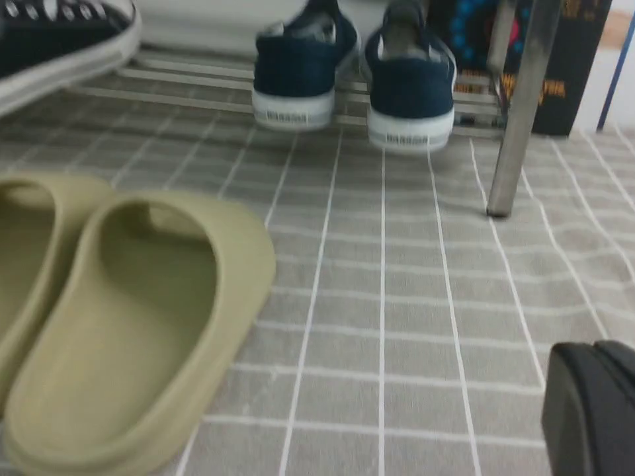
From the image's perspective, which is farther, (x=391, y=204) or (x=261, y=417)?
(x=391, y=204)

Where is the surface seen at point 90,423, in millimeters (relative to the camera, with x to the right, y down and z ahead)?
(-111, 91, 298)

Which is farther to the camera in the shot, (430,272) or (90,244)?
(430,272)

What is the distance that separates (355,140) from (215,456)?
42.4 cm

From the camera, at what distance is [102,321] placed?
0.35 meters

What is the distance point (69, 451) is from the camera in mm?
275

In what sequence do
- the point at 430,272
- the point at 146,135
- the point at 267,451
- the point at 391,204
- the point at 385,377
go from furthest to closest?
the point at 146,135 → the point at 391,204 → the point at 430,272 → the point at 385,377 → the point at 267,451

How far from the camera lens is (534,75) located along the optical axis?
45.7 cm

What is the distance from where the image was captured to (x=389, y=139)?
466 millimetres

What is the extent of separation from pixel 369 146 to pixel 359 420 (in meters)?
0.38

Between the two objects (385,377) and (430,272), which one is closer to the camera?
(385,377)

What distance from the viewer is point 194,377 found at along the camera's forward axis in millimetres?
309

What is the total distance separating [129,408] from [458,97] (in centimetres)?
46.7

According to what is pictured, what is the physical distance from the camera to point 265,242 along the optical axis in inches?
16.97

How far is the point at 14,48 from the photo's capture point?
50.5 centimetres

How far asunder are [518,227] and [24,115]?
537mm

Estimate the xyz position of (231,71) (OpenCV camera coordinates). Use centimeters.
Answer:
(-10.0, -19.4, 70.5)

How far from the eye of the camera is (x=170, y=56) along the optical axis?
73.3cm

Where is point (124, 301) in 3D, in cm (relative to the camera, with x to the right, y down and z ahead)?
(-11.8, 3.9, 37.3)

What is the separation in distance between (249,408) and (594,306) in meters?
0.25

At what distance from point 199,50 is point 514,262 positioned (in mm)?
504

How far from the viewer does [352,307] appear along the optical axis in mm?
409

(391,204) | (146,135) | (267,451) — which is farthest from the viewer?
(146,135)
